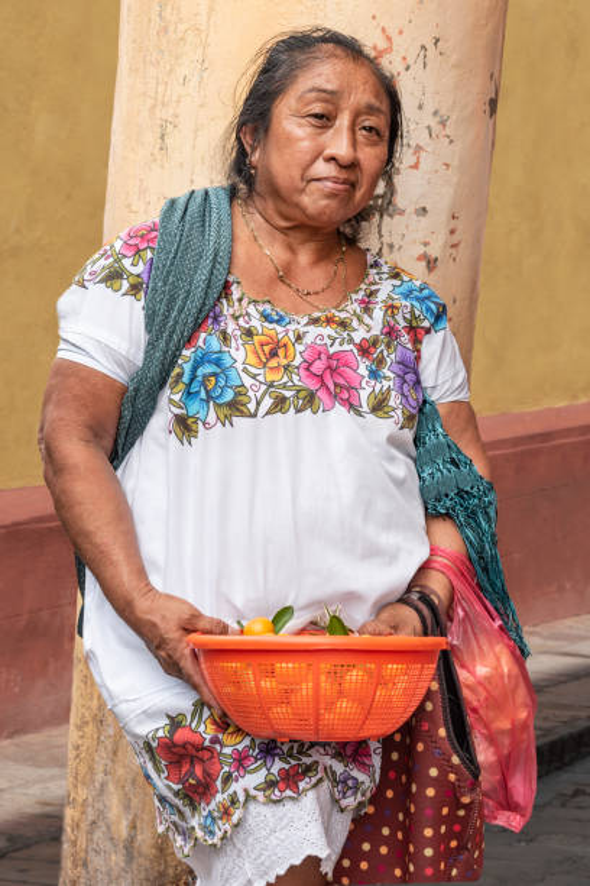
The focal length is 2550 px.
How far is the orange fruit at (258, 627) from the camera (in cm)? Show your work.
Endpoints: (242, 630), (274, 630)
Physical span ≈ 5.2 cm
Span in the image = 274 − 242 = 32 px
Depth = focal length × physical span / span in the image = 2550 × 5.2 / 32 = 414.4 cm
